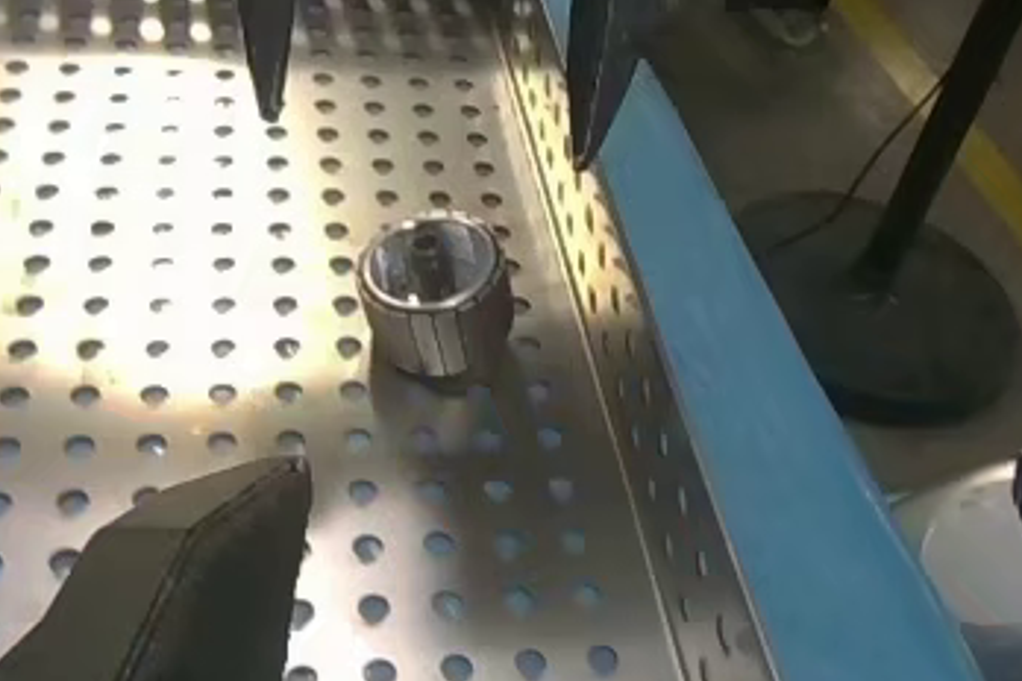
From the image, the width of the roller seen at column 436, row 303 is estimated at 3.3 cm.
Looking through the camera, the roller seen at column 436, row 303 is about 25.6 cm away.
